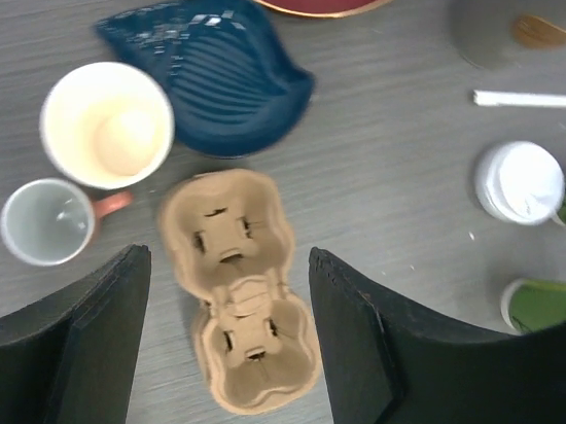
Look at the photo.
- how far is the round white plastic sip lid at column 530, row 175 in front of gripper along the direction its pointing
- 216 millimeters
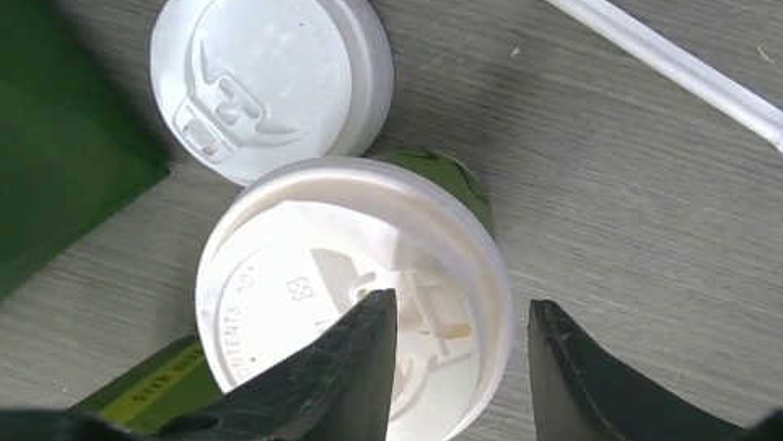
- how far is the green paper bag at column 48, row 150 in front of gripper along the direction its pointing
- 82 millimeters
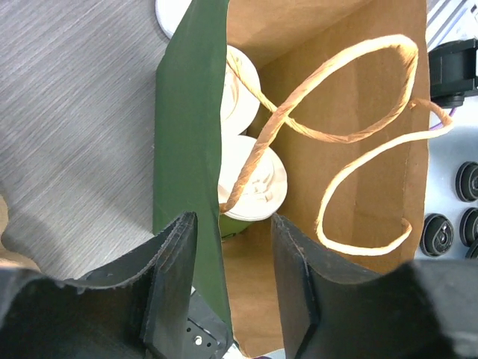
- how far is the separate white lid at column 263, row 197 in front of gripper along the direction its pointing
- 78 millimeters
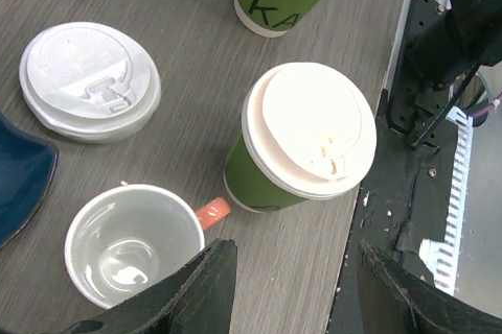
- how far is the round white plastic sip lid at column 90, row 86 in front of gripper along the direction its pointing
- 159 millimeters
